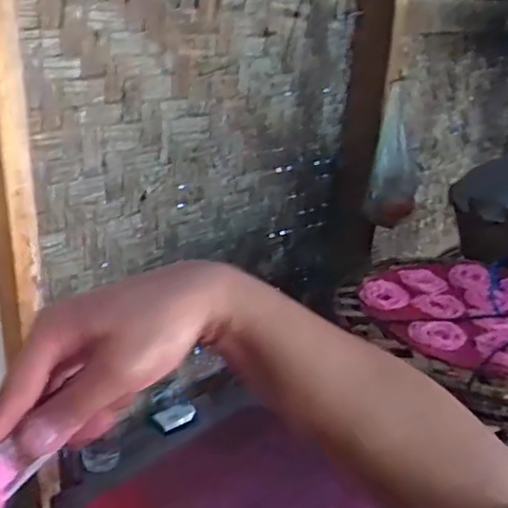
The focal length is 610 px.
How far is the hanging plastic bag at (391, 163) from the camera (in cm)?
132.4
